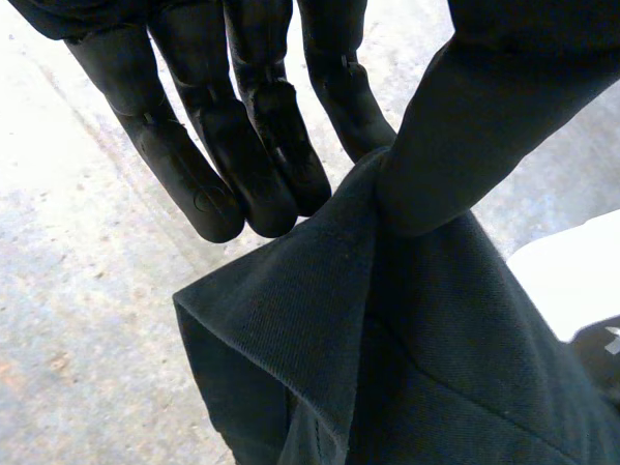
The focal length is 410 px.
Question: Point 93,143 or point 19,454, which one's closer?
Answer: Should be point 19,454.

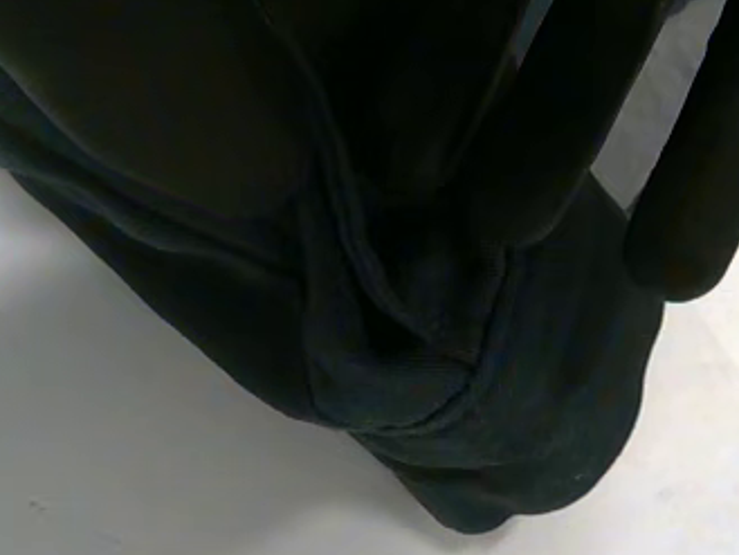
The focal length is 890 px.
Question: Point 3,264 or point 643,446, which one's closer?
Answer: Should be point 3,264.

